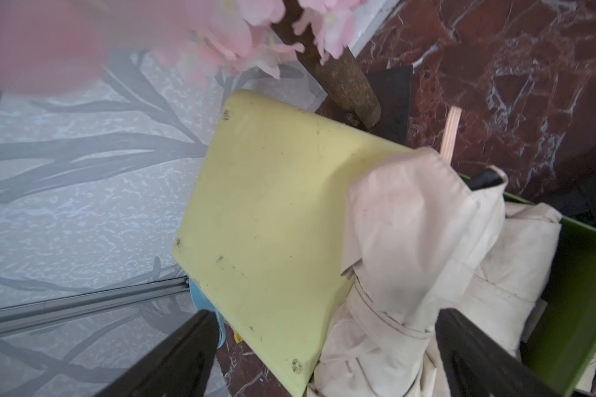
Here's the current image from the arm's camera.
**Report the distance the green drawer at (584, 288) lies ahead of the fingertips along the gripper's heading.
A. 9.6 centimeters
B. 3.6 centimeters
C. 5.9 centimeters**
B

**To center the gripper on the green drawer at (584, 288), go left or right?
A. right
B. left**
A

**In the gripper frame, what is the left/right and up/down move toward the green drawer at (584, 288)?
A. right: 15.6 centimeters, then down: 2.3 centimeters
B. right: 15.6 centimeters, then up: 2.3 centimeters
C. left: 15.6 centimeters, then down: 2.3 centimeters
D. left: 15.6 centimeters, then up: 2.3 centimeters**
A

